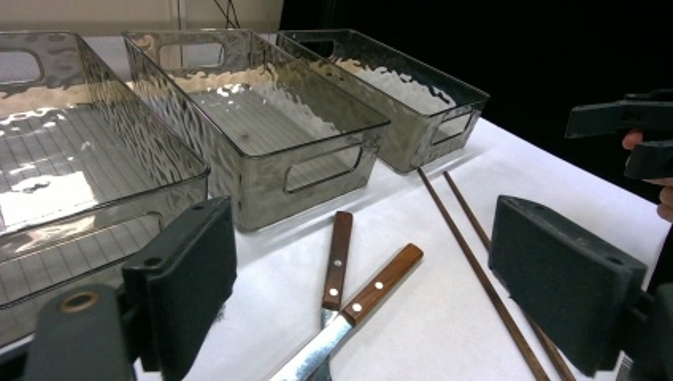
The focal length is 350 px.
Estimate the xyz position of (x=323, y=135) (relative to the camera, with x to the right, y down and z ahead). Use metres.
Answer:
(-0.016, -0.064, 0.401)

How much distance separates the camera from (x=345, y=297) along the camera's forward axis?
25.1 centimetres

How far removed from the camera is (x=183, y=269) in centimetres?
6.7

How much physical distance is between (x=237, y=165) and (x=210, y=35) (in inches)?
10.18

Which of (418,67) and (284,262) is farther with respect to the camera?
(418,67)

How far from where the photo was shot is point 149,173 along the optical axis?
0.983 ft

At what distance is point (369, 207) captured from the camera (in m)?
0.338

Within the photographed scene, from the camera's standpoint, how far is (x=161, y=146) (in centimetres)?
25.8

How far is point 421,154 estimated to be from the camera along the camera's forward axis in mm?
392

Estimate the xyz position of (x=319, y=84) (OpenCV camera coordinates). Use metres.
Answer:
(-0.018, -0.116, 0.378)

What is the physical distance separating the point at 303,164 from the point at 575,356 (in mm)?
314

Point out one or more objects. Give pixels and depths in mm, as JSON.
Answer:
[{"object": "knife handles", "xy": [342, 257], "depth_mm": 268}, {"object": "chopsticks", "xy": [467, 251], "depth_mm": 315}]

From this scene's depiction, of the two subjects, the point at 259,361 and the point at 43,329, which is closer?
the point at 43,329

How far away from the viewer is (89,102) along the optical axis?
1.202 feet

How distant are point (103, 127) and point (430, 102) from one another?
0.408 metres

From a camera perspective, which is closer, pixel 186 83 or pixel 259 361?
pixel 259 361

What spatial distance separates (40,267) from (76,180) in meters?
0.090

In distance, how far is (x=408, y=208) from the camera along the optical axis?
34.9 cm
